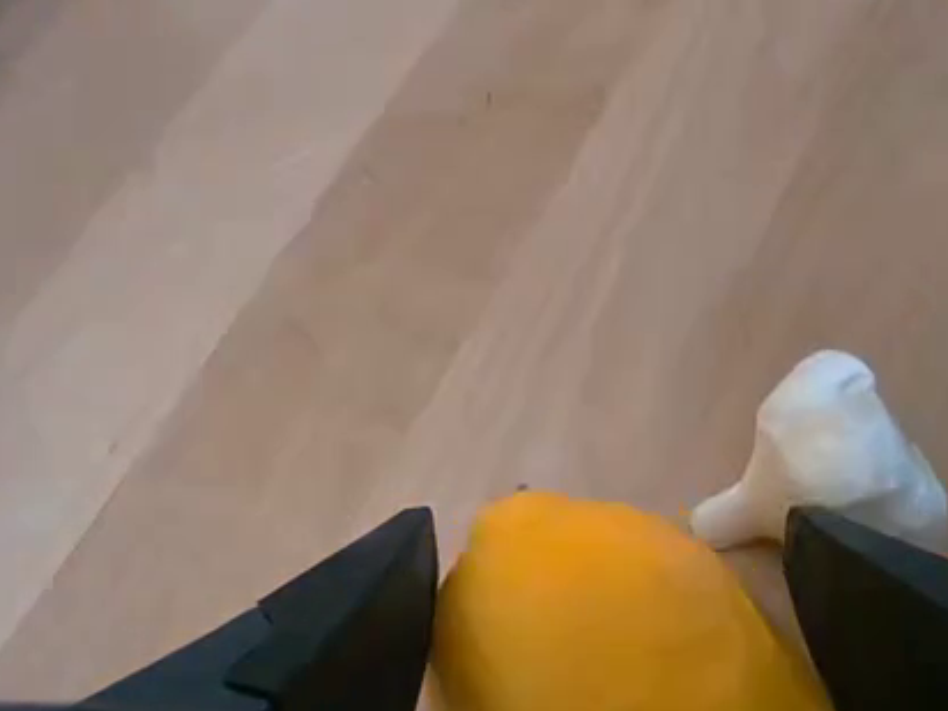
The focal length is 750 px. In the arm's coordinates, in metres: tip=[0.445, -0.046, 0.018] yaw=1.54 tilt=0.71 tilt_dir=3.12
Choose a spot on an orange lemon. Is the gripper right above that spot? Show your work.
Orange lemon: at (636, 668)
Spot straight below the gripper: (606, 551)
Offset right in the picture ~ 0.002 m
Offset up in the picture ~ -0.017 m
Picture right, in the arm's axes = (cos(yaw), sin(yaw)) = (cos(1.54), sin(1.54)) = (0.031, 1.000)
Picture up, in the arm's axes = (-sin(yaw), cos(yaw)) = (-1.000, 0.031)
Move = offset right * picture right + offset up * picture up = 0.002 * (0.031, 1.000) + (-0.017) * (-1.000, 0.031) = (0.017, 0.001) m
New position = tip + move = (0.445, -0.046) + (0.017, 0.001) = (0.462, -0.045) m
Length of the move = sqrt(0.017**2 + 0.001**2) = 0.017 m
Lined up (within 0.02 m)? 0.017 < 0.02, so yes
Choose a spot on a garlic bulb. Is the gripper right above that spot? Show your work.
Garlic bulb: at (834, 452)
Spot straight below the gripper: (606, 551)
Offset right in the picture ~ 0.034 m
Offset up in the picture ~ 0.014 m
Picture right, in the arm's axes = (cos(yaw), sin(yaw)) = (cos(1.54), sin(1.54)) = (0.031, 1.000)
Picture up, in the arm's axes = (-sin(yaw), cos(yaw)) = (-1.000, 0.031)
Move = offset right * picture right + offset up * picture up = 0.034 * (0.031, 1.000) + 0.014 * (-1.000, 0.031) = (-0.013, 0.034) m
New position = tip + move = (0.445, -0.046) + (-0.013, 0.034) = (0.432, -0.012) m
Length of the move = sqrt((-0.013)**2 + 0.034**2) = 0.036 m
Lined up (within 0.02 m)? 0.036 >= 0.02, so no
